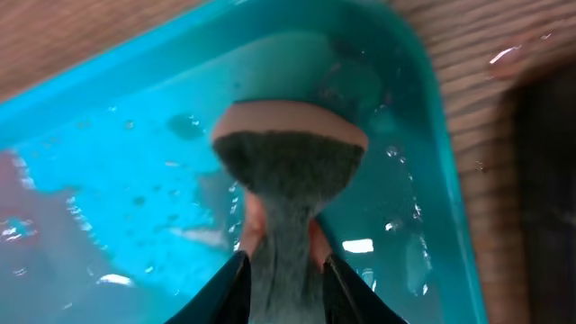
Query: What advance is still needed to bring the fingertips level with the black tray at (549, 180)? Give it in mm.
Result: About 22mm, forward only.
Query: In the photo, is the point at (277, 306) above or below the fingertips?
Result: In the photo, the point at (277, 306) is below the fingertips.
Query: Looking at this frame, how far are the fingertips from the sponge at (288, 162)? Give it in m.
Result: My estimate: 0.034m.
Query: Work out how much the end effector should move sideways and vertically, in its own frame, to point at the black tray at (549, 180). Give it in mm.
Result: The gripper should go 96mm to the right and 21mm up.
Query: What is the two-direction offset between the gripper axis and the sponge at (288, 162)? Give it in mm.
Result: In the end effector's frame, pointing the fingers straight at the sponge at (288, 162) calls for a shift of 1mm to the right and 32mm up.
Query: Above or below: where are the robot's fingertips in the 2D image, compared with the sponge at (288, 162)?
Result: In the 2D image, the robot's fingertips are below the sponge at (288, 162).
